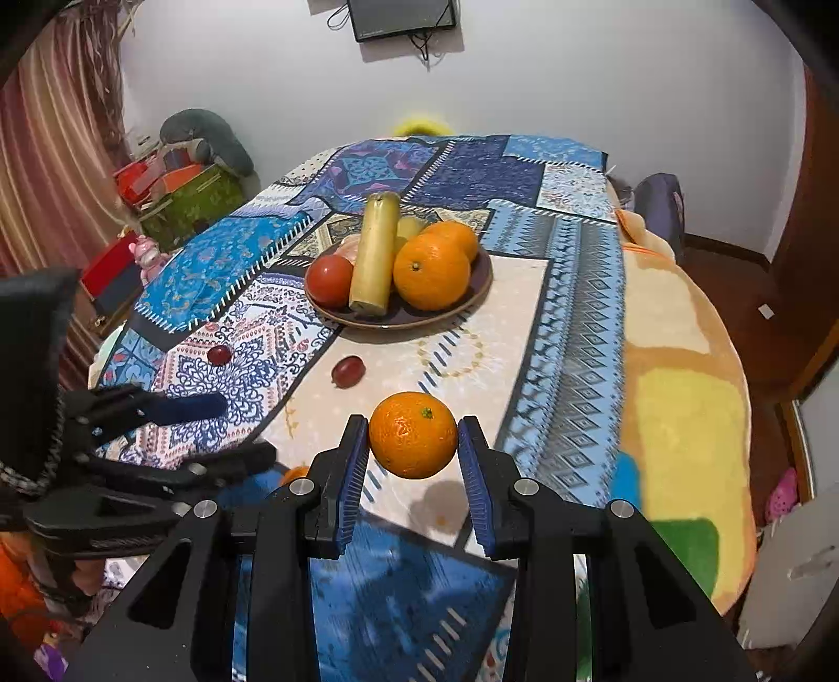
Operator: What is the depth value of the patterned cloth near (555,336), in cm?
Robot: 25.6 centimeters
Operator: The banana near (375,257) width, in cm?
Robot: 3.3 centimeters
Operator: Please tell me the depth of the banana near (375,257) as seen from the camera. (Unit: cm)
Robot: 26.6 centimeters
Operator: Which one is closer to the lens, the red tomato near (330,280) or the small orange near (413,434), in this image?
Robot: The small orange
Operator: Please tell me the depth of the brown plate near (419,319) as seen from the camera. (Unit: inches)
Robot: 10.9 inches
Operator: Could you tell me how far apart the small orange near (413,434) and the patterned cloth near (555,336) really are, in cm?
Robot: 19.6 centimeters
